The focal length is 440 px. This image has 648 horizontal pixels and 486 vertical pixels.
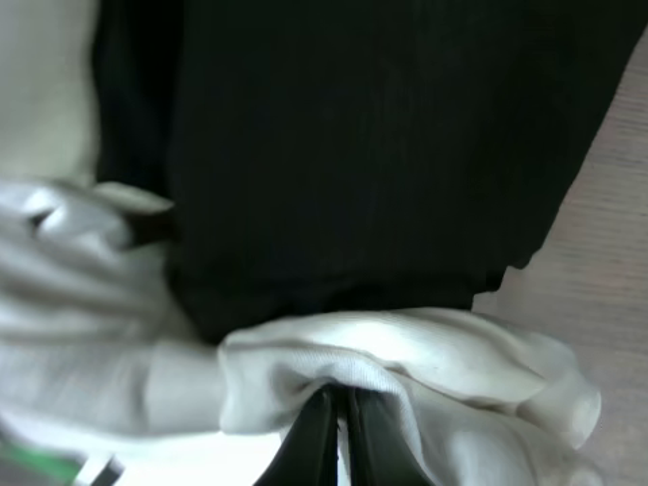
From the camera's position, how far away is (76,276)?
0.332 feet

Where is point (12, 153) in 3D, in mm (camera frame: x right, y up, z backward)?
(-65, 19, -95)

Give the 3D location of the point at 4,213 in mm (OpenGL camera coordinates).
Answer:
(-70, 6, -100)

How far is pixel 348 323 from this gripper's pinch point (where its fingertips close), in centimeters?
1.7

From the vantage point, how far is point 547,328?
0.170 meters

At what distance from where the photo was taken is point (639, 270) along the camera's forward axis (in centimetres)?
16.1

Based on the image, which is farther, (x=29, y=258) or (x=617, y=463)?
(x=617, y=463)

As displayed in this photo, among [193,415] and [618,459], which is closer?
[193,415]

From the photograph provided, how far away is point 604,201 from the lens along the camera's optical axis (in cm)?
15.4

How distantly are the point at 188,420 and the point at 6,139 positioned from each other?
2.75 inches

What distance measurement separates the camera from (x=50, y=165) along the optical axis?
97 mm

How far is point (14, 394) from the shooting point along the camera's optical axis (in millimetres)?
96

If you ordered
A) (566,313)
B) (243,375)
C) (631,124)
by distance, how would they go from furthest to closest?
(566,313) > (631,124) > (243,375)

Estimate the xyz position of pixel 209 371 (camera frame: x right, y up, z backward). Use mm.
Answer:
(-25, -29, -99)

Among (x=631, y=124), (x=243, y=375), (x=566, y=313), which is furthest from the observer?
(x=566, y=313)

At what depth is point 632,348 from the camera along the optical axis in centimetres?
17.0

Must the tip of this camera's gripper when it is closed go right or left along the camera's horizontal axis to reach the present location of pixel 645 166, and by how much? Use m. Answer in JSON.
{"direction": "right", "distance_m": 0.110}

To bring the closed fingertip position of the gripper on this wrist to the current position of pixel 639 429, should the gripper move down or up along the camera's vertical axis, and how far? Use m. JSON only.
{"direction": "down", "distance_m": 0.047}

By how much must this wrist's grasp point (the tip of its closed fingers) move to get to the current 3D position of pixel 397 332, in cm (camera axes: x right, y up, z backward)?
(1.0, 1.5, -0.1)

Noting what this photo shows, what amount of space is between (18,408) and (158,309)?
3.4cm

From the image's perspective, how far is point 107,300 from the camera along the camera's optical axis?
10.1 centimetres

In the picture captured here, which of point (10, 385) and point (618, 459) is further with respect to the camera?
point (618, 459)

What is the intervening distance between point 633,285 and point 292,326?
14.4 cm

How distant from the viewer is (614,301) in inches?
6.49

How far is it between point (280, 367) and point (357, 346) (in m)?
0.017

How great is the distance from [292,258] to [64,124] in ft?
0.180

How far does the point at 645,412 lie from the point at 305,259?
18.2 cm
